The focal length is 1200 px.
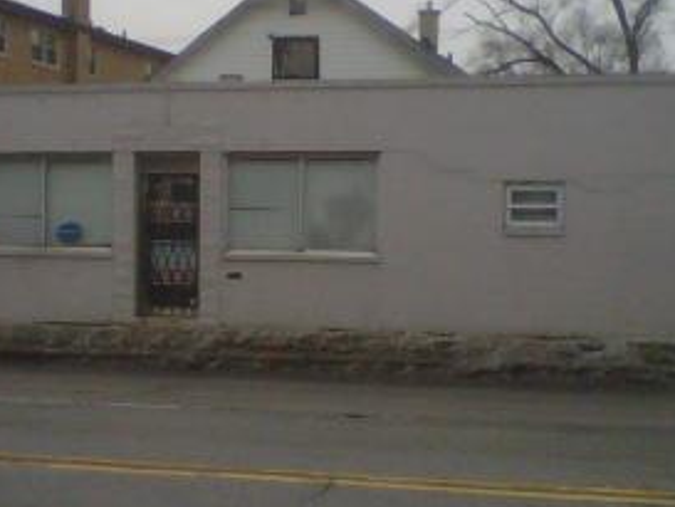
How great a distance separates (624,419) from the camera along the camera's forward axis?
457 inches

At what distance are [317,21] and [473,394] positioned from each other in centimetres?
1736

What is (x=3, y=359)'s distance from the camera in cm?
1689

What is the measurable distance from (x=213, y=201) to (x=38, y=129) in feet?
10.8

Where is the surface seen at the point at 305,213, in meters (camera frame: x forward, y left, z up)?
(18.95, 0.51, 0.62)

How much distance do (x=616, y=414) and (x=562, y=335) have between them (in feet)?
19.4

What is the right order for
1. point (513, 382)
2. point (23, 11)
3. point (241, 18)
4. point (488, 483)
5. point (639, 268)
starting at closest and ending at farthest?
1. point (488, 483)
2. point (513, 382)
3. point (639, 268)
4. point (241, 18)
5. point (23, 11)

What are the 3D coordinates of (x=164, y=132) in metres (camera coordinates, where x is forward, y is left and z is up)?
(19.30, 2.78, 1.95)

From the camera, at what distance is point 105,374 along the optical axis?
50.5ft

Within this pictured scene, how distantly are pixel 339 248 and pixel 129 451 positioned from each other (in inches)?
387

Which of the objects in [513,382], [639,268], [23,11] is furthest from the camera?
[23,11]

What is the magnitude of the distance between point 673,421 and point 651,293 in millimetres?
6447

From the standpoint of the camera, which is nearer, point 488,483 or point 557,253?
point 488,483

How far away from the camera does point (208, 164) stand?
62.9 feet

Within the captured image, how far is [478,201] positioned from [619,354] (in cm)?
399

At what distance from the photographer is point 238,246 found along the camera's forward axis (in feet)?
62.9

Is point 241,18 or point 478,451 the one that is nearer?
point 478,451

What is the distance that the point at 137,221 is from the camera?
1941 cm

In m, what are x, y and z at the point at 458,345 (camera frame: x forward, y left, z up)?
(15.84, -1.59, -1.20)

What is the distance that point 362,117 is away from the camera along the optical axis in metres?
18.6

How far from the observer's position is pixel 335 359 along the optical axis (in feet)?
52.0

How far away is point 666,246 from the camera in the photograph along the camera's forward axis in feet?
57.7

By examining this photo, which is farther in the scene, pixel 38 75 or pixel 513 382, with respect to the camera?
pixel 38 75
